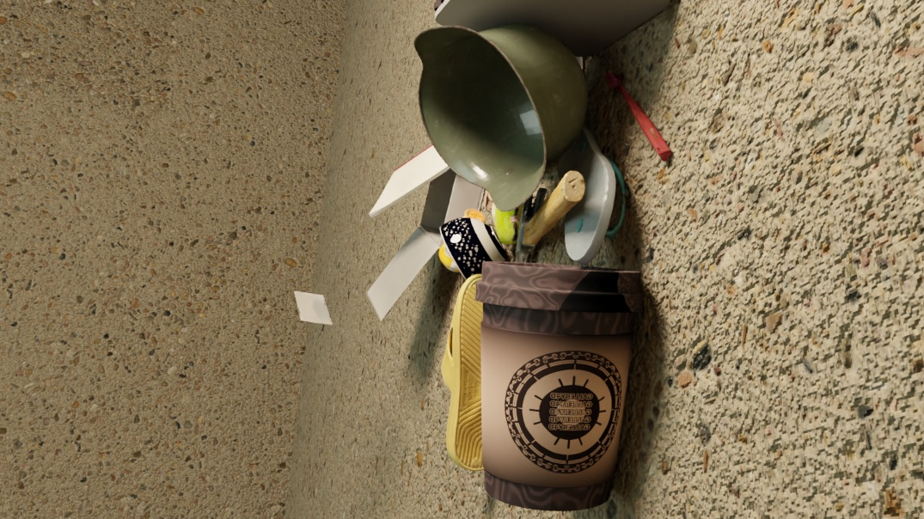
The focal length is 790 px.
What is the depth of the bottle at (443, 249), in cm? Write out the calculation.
Endpoints: (475, 209), (445, 268)
Physical span ≈ 11.0 cm
Span in the image = √((475 − 445)² + (268 − 209)²) = 66 px
Depth = focal length × physical span ÷ span in the image = 790 × 11.0 ÷ 66 = 131.7 cm
